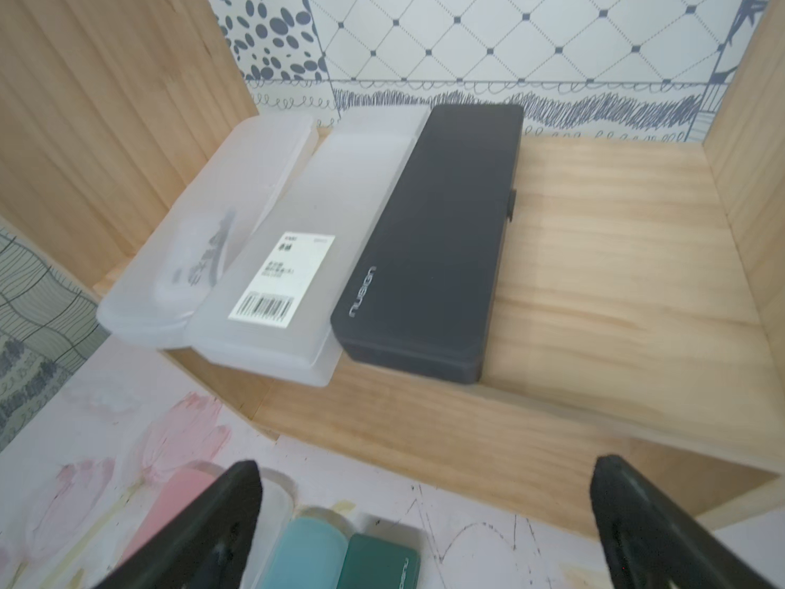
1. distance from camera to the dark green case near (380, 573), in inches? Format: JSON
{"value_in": 12.8}
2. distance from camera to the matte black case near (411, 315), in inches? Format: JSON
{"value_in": 6.0}
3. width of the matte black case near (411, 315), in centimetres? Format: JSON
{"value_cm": 6.7}
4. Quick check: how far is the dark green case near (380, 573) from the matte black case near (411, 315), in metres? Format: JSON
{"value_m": 0.298}
